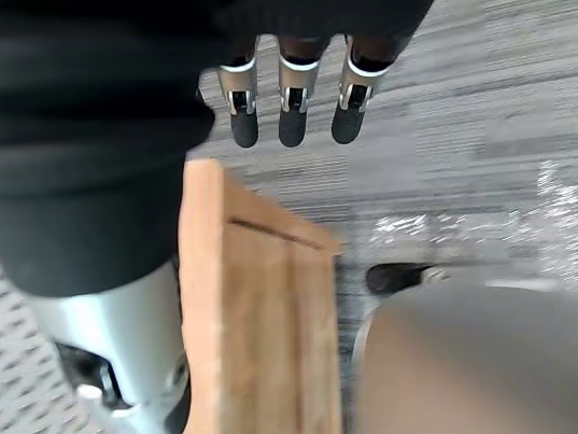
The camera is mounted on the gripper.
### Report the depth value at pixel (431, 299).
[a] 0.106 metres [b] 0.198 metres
b

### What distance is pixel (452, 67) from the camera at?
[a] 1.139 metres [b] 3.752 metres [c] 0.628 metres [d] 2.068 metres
c

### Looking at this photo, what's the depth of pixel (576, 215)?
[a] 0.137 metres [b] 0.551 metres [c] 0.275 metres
b

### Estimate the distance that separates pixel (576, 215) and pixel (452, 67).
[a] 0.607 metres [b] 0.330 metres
b

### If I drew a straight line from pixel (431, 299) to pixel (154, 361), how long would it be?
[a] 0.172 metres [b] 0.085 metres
a

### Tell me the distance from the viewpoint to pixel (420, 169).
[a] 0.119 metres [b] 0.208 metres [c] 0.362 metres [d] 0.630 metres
d

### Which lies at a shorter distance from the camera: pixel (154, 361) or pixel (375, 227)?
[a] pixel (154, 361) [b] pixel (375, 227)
a

